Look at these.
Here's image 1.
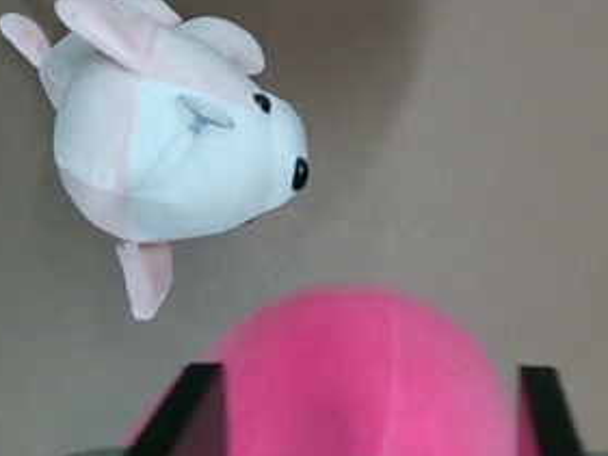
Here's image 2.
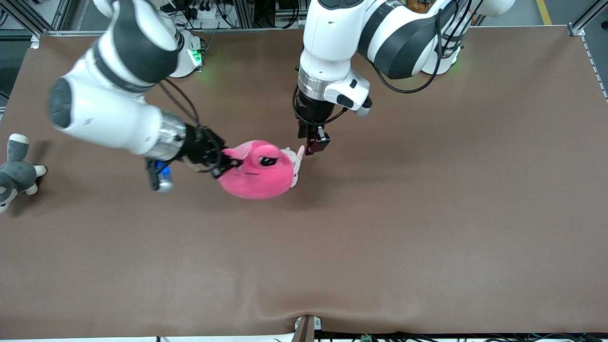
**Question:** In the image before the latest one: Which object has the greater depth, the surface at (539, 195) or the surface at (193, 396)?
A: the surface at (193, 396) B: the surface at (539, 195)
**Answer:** B

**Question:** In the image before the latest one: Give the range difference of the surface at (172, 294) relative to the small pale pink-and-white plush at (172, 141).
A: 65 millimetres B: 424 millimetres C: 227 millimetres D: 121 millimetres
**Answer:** C

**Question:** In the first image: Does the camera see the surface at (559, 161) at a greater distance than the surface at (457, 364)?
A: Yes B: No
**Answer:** A

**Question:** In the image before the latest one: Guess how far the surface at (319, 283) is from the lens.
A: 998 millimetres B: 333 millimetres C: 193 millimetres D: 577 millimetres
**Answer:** D

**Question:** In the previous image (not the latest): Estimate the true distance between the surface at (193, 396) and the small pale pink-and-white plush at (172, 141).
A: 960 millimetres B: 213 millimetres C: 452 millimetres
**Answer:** B

